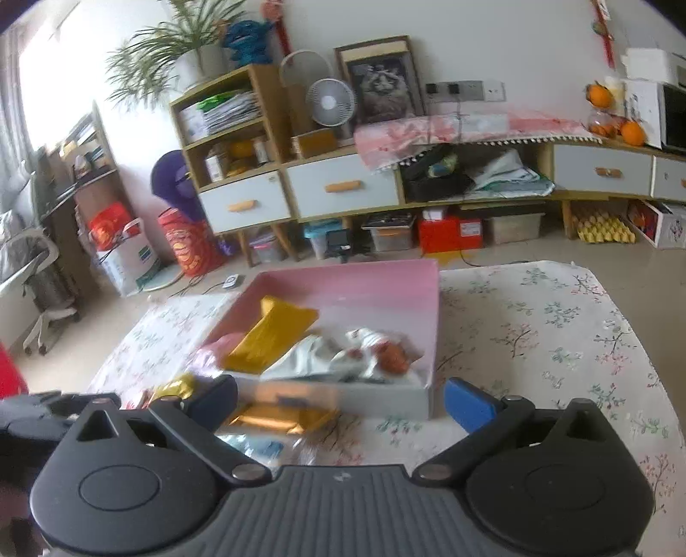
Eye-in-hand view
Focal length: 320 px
Where along the depth axis is the spot at pixel [295, 59], counting from the camera, in centimetres?
95.5

What's the range from the camera to the spot at pixel [133, 357], in centimetres?
43.6

What is the direct line distance between the spot at pixel [249, 294] and the spot at pixel [499, 355], in centimetres?
32.1

Measure how much further back the spot at pixel [249, 294] is relative to the spot at pixel [347, 360]. Report lengths in centimetres.
16.8

